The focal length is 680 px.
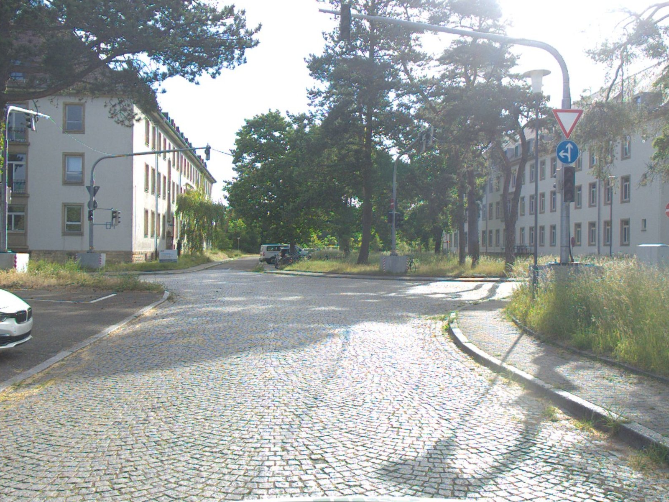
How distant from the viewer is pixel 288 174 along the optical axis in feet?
182

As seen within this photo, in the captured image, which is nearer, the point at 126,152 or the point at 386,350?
the point at 386,350

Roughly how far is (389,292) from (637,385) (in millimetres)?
17017

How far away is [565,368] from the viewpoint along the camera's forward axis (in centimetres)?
862

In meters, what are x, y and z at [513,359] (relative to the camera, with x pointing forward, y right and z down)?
(9.48, 2.50, 1.44)

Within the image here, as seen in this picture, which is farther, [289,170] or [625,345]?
[289,170]

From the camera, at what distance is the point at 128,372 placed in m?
8.43

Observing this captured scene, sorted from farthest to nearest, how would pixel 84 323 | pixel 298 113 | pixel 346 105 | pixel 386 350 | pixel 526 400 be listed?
1. pixel 298 113
2. pixel 346 105
3. pixel 84 323
4. pixel 386 350
5. pixel 526 400

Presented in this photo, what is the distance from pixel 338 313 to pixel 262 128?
47.3 m

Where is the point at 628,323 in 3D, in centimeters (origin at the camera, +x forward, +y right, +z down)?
(970, 421, 99)

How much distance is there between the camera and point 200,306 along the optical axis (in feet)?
58.7

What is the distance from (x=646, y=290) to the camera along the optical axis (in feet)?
33.1

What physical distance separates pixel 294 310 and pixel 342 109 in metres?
29.3

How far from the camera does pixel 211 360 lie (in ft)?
30.3

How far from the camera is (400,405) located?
686 centimetres

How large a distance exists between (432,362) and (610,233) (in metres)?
56.1

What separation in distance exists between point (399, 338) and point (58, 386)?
6.05 meters

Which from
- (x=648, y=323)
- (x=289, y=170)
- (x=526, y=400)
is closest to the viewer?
(x=526, y=400)

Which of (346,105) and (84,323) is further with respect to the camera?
(346,105)

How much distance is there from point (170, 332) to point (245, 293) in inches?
408

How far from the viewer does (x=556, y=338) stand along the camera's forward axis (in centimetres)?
1091

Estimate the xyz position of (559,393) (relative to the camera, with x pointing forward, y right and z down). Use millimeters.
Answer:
(7297, 2420, 1459)

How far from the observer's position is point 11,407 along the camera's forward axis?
22.5 feet
